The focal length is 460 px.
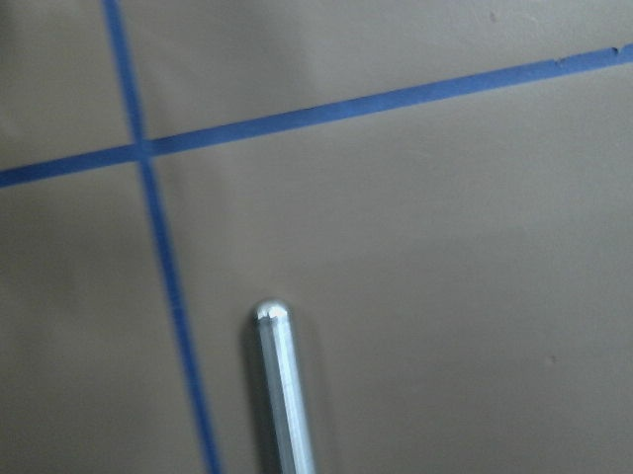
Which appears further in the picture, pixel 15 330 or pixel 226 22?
pixel 15 330

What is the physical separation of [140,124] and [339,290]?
0.148 metres

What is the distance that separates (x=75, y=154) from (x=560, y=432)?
32.0cm

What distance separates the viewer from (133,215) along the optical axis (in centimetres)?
26.7

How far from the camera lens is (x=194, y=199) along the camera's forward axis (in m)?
0.263

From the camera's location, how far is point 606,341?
0.255m

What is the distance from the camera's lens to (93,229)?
10.59 inches

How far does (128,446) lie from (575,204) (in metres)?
0.294

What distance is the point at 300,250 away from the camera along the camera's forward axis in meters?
0.262

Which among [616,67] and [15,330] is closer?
[616,67]

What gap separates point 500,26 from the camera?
24.7 cm

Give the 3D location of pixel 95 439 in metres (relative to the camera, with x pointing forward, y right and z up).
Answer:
(0.278, -0.134, -0.122)

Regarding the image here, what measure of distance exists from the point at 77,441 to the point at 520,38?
346mm

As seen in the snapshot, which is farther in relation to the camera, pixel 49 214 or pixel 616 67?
pixel 49 214

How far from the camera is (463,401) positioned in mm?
262

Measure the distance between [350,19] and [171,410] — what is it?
9.70 inches

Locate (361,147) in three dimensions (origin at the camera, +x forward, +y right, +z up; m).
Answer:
(0.256, 0.025, 0.051)

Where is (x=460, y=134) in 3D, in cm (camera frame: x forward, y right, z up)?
(25.2, 7.8, 5.8)

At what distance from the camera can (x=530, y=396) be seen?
25.9 centimetres

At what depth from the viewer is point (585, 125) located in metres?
0.248

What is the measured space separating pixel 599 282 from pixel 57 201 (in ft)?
1.022
